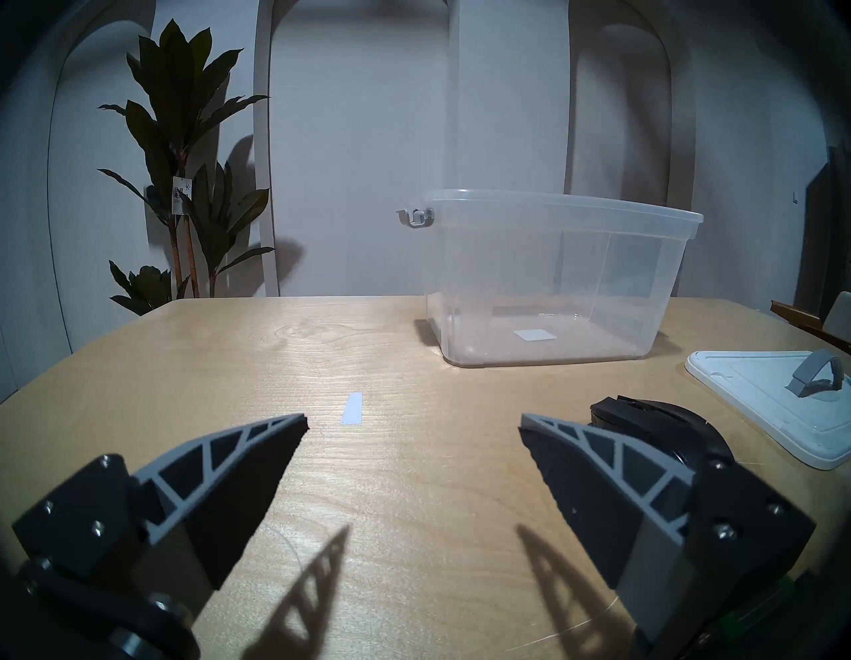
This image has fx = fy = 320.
After a vertical flip (top swapped with bottom), which half of the image would the black mouse near (669, 427) be in, right or left?

right

Suppose the robot spins its wrist half a turn around the camera's viewing axis. Would the small white tag near (530, 335) then appear right or left of the black mouse near (669, 427)?

right

Is it correct to say that the small white tag near (530, 335) sits nearer to the camera than the black mouse near (669, 427)?

no

Dragging both straight at the camera, does the small white tag near (530, 335) reach it after the black mouse near (669, 427)?

yes

